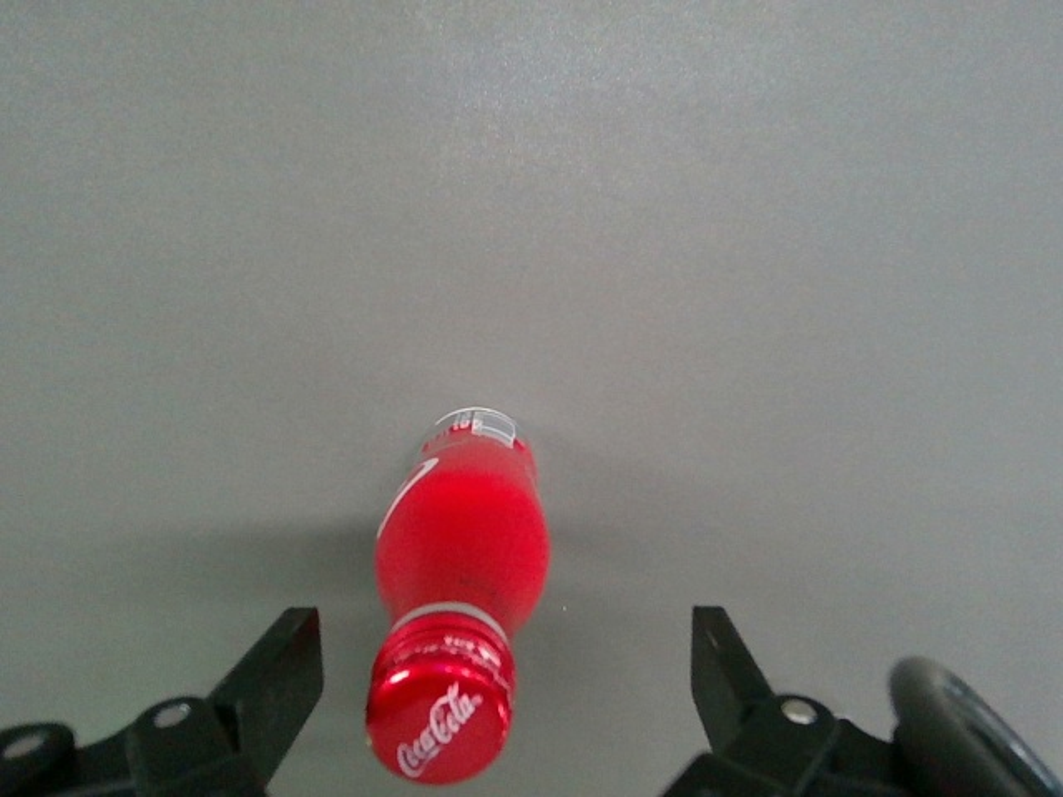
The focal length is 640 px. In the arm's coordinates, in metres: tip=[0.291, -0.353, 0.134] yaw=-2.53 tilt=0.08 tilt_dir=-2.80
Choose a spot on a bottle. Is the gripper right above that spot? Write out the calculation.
Bottle: at (464, 538)
Going straight down, the gripper lands at: (498, 619)
Offset right in the image ≈ -0.007 m
Offset up in the image ≈ 0.022 m
Image right, in the arm's axes = (cos(yaw), sin(yaw)) = (cos(-2.53), sin(-2.53)) = (-0.819, -0.574)
Image up, in the arm's axes = (-sin(yaw), cos(yaw)) = (0.574, -0.819)
Move = offset right × image right + offset up × image up = -0.007 × (-0.819, -0.574) + 0.022 × (0.574, -0.819) = (0.018, -0.014) m
Goal = tip + move = (0.291, -0.353) + (0.018, -0.014) = (0.309, -0.367) m
Length of the move = √(0.018² + (-0.014)²) = 0.023 m
Lined up (within 0.02 m)? 0.023 ≥ 0.02, so no
